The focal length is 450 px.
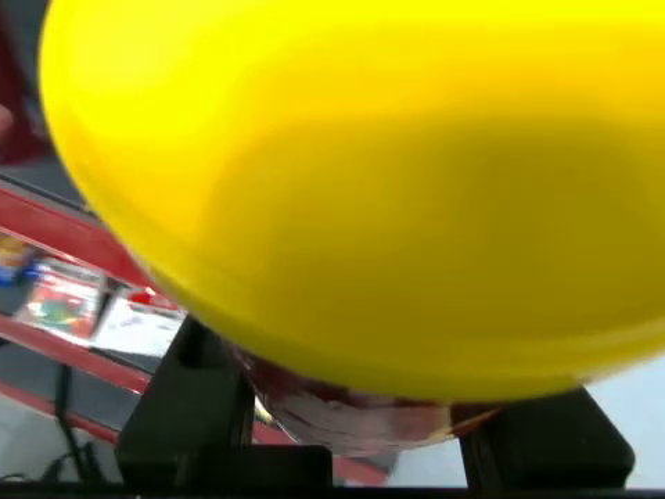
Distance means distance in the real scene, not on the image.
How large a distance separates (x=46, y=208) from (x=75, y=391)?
829 mm

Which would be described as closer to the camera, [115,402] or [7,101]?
[7,101]

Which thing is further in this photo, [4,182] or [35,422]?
[35,422]

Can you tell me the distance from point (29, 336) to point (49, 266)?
113 mm

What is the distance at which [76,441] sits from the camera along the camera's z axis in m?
1.007

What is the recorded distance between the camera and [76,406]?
3.267 ft

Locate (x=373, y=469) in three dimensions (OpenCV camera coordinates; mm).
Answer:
(62, 333, 693)

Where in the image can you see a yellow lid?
(421, 180)

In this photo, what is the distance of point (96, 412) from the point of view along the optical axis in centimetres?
99.7

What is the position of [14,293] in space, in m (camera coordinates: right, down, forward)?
(-0.513, 0.071, 0.710)

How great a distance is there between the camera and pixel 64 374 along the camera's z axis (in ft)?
3.332

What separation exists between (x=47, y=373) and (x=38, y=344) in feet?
1.243

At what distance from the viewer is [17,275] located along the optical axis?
71.6 cm

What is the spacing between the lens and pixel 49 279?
70.9 centimetres

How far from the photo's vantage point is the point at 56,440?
40.06 inches

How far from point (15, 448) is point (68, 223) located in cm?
94.7

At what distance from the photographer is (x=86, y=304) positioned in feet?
2.312
